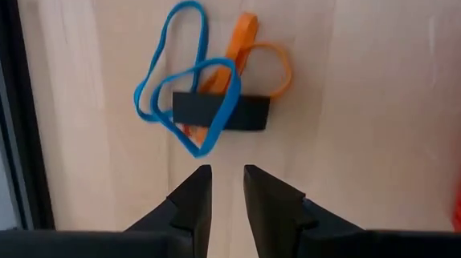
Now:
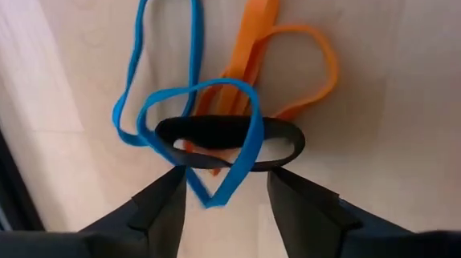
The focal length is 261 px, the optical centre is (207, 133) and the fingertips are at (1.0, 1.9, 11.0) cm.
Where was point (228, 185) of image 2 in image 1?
[210, 140]
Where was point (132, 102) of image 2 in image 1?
[149, 87]
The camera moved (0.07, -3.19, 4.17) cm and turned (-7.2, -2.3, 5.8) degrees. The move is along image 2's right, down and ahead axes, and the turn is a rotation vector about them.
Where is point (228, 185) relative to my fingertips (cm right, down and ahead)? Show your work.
Match in image 1: (210, 140)
Lens distortion: small
With the camera's turn undone = (210, 140) rotated by (7.2, 2.3, -5.8) degrees = (220, 106)
Shift in y = 106 - 185 = -79 px
Pixels from centre = 106 - 133 = -27 px
Depth = (focal length * move down - pixels from centre * move ahead) / shift = (261 * (-3.19) - (-27) * 4.17) / (-79) = (-832.59 - (-112.59)) / (-79) = -720 / (-79) = 9.1 cm
Right of the camera = (x - centre x) * depth / focal length = (228 - 207) * 9.1 / 261 = 0.7 cm
Down from the camera = (y - centre y) * depth / focal length = (185 - 133) * 9.1 / 261 = 1.8 cm
From the fingertips = (right, down, depth) - fingertips = (0.7, 1.8, 9.1) - (1.0, 1.9, 11.0) = (-0.3, -0.1, -1.9) cm
Would the fingertips close on that exact spot? yes
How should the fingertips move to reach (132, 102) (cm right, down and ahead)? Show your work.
Match in image 1: (149, 87)
Lens distortion: small
With the camera's turn undone = (149, 87) rotated by (7.2, 2.3, -5.8) degrees = (152, 59)
Shift in y = 59 - 102 = -43 px
Pixels from centre = 59 - 133 = -74 px
Depth = (focal length * move down - pixels from centre * move ahead) / shift = (261 * (-3.19) - (-74) * 4.17) / (-43) = (-832.59 - (-308.58)) / (-43) = -524.01 / (-43) = 12.2 cm
Right of the camera = (x - centre x) * depth / focal length = (132 - 207) * 12.2 / 261 = -3.5 cm
Down from the camera = (y - centre y) * depth / focal length = (102 - 133) * 12.2 / 261 = -1.4 cm
From the fingertips = (right, down, depth) - fingertips = (-3.5, -1.4, 12.2) - (1.0, 1.9, 11.0) = (-4.5, -3.3, 1.2) cm
Would the fingertips close on that exact spot? no
